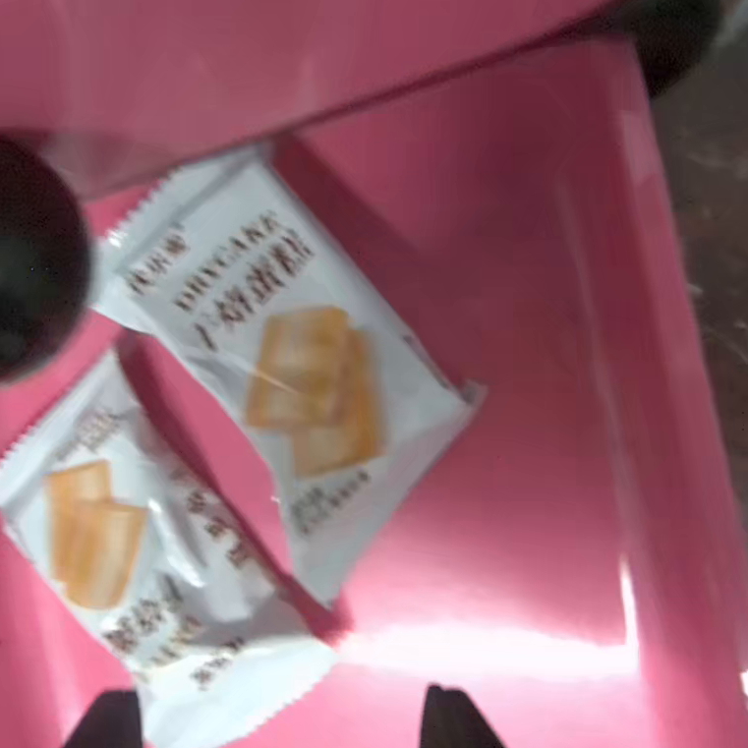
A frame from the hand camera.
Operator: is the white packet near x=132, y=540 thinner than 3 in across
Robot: yes
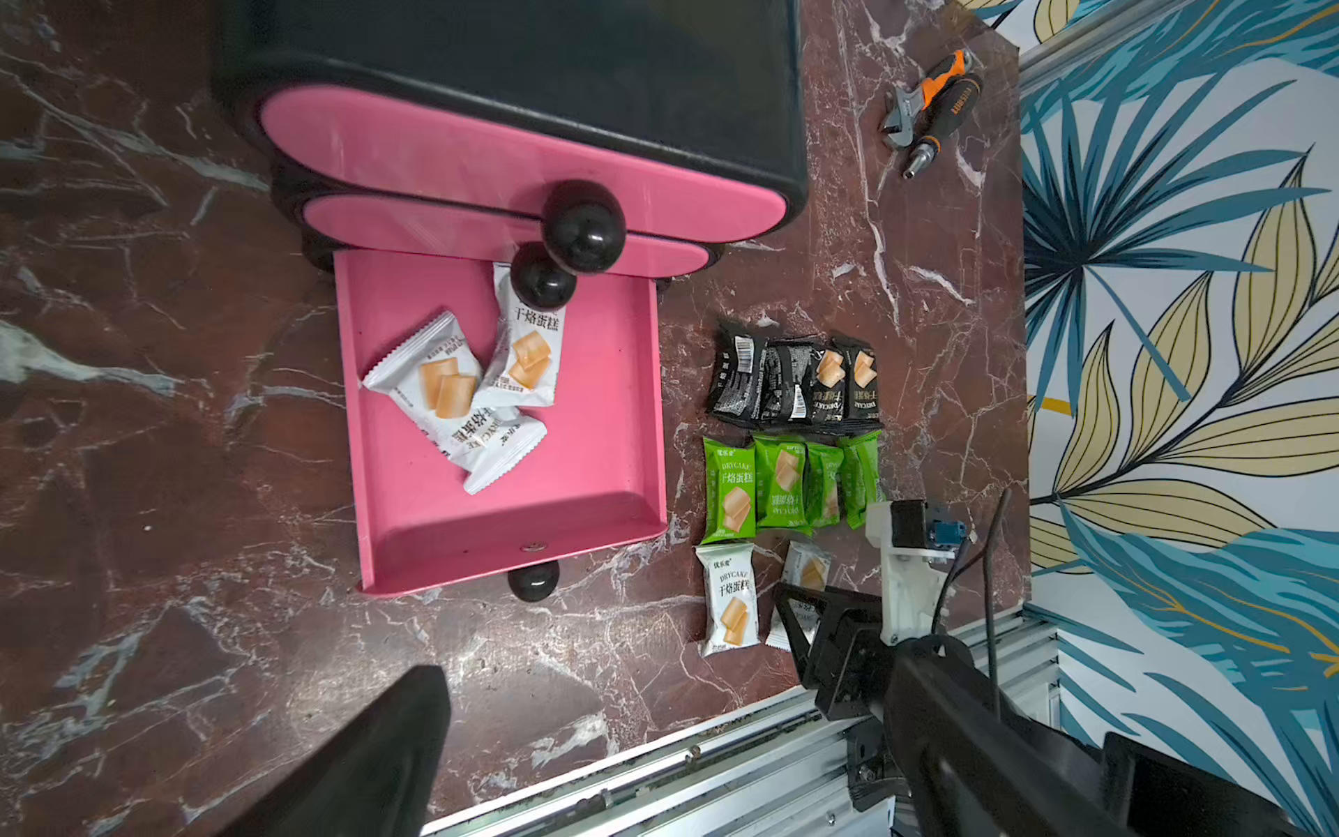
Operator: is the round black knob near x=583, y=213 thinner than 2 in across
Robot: yes
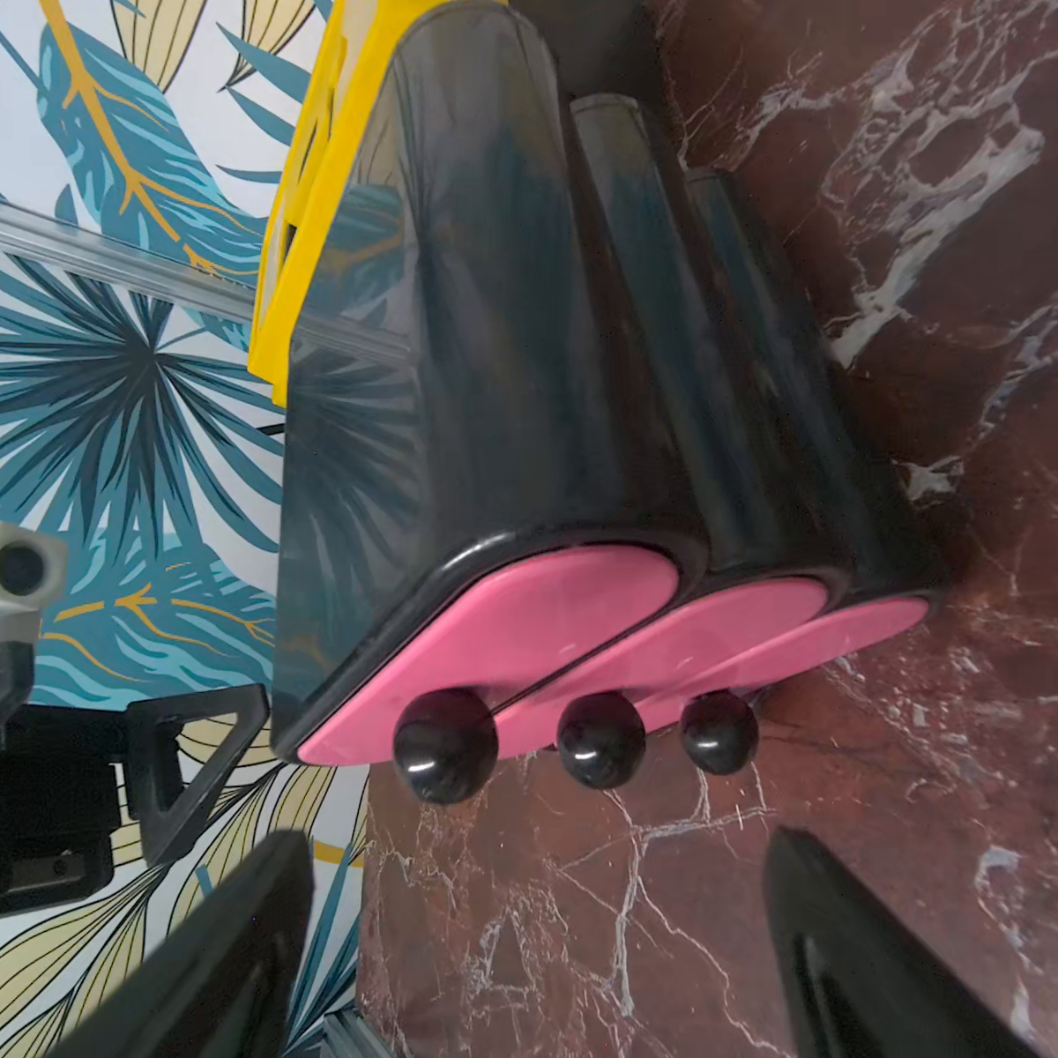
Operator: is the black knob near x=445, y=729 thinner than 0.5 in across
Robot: no
